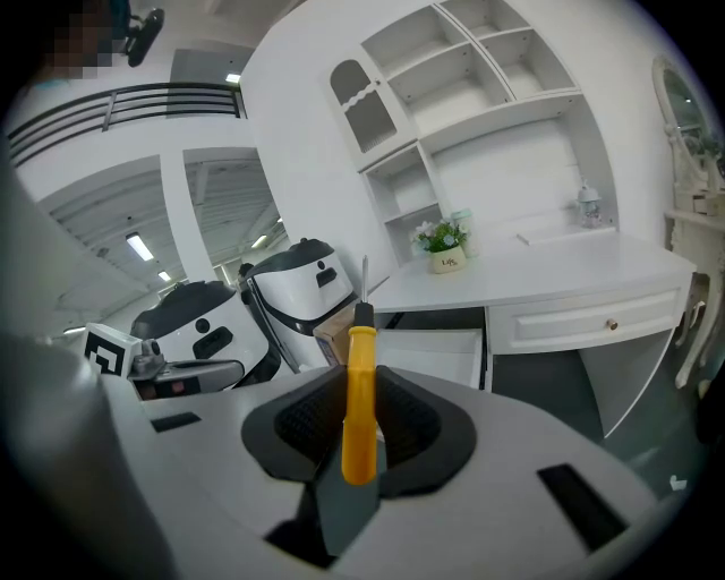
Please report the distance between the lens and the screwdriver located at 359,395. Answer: 96 mm
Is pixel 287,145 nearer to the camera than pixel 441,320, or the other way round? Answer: pixel 441,320
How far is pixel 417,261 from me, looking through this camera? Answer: 878 mm
